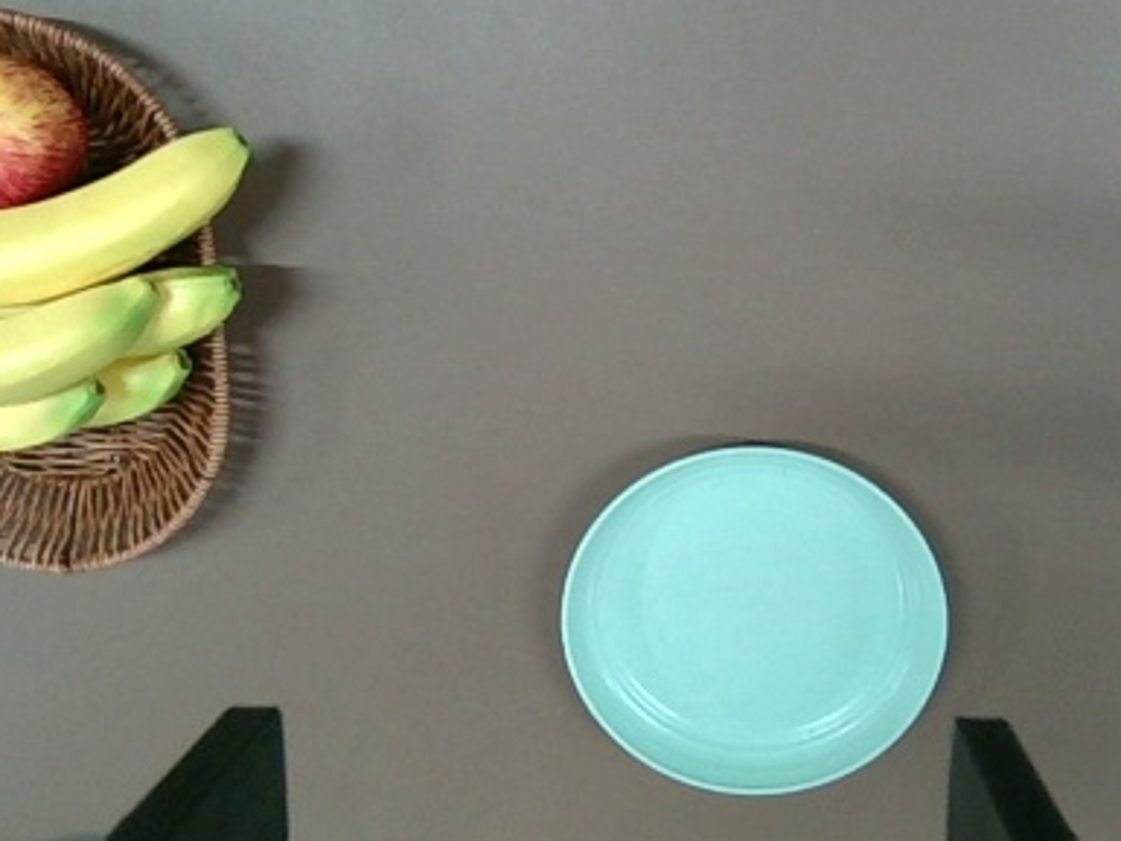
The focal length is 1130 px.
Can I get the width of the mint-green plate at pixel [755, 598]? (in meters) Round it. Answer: Around 0.20 m, I'd say.
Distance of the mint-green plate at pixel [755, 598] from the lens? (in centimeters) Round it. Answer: Looks like 60 cm.
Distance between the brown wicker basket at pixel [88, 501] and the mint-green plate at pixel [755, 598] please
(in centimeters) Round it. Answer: It's about 36 cm.
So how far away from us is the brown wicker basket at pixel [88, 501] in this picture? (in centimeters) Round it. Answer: Depth: 59 cm.
